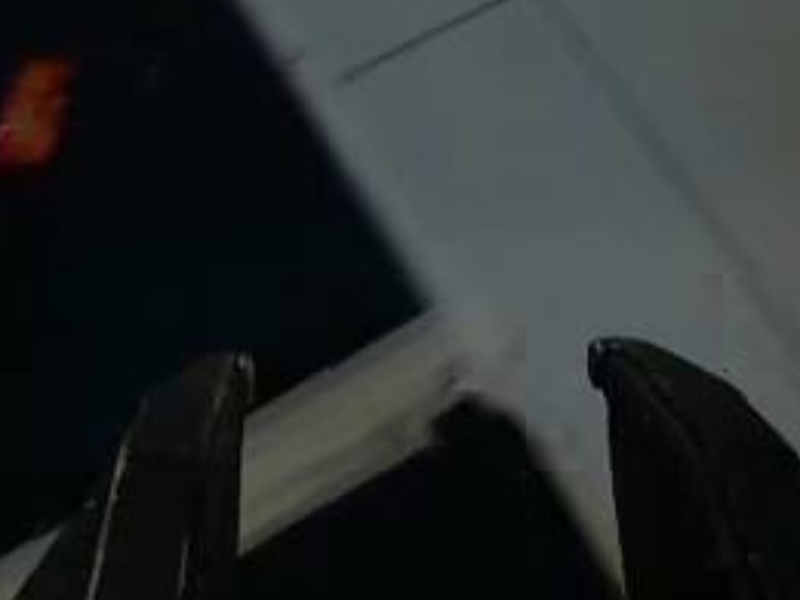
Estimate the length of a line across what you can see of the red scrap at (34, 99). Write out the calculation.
Real size ~ 8.2 cm
Opposite edges: (18, 170), (44, 59)
Size in pixels = sqrt((44 - 18)**2 + (170 - 59)**2) = 114 px
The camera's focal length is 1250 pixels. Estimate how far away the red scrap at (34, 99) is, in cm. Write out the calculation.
Distance from the camera = focal length * real size / size in pixels = 1250 * 8.2 / 114 = 89.9 cm
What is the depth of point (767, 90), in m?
0.868
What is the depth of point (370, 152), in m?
0.862
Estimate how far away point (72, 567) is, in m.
0.081
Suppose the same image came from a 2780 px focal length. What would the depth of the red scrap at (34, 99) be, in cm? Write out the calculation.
Distance from the camera = focal length * real size / size in pixels = 2780 * 8.2 / 114 = 200.0 cm
